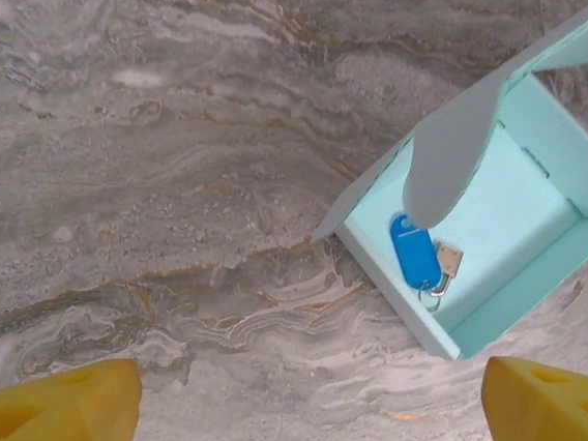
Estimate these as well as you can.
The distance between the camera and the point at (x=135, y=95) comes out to 27.7cm.
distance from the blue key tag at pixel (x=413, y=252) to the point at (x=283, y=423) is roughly 12.7cm
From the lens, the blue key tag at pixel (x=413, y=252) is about 25.0cm away.
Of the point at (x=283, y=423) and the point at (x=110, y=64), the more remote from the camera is the point at (x=110, y=64).
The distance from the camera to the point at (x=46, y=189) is 25.7cm.
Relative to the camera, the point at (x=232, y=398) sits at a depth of 23.1cm.
